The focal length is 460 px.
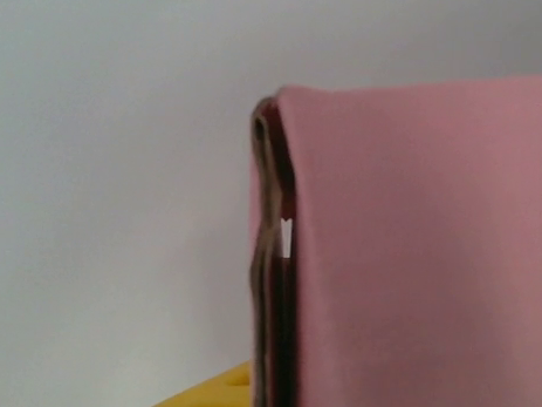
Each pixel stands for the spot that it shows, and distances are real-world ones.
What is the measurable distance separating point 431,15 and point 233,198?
13.3cm

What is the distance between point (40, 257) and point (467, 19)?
281 mm

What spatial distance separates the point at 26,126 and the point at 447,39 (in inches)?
9.85

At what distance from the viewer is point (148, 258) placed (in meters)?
0.273

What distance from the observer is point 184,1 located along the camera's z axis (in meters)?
0.249

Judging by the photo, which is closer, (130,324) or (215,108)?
(215,108)

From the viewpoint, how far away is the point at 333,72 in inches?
8.91

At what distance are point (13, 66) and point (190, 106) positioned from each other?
4.93 inches

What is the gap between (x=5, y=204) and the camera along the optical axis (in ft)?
1.001

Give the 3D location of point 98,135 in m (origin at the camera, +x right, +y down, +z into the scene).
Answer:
(-0.101, -0.040, 0.276)

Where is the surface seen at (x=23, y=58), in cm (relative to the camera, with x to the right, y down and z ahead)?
(-15.1, -8.9, 28.7)

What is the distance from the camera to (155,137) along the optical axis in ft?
0.863

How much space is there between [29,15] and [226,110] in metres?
0.142

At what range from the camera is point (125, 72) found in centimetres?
26.5

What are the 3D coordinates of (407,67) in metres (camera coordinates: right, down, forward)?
(0.065, -0.064, 0.214)

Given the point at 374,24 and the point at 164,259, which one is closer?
the point at 374,24

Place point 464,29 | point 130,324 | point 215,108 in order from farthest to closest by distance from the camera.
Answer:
point 130,324
point 215,108
point 464,29

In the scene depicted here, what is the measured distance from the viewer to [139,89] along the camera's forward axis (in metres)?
0.263

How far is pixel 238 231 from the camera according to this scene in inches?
9.92

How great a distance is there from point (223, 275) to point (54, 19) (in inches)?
7.12

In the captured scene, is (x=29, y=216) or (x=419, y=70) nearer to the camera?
(x=419, y=70)

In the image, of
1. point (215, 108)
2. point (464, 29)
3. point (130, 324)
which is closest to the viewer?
point (464, 29)

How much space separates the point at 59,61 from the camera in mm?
279
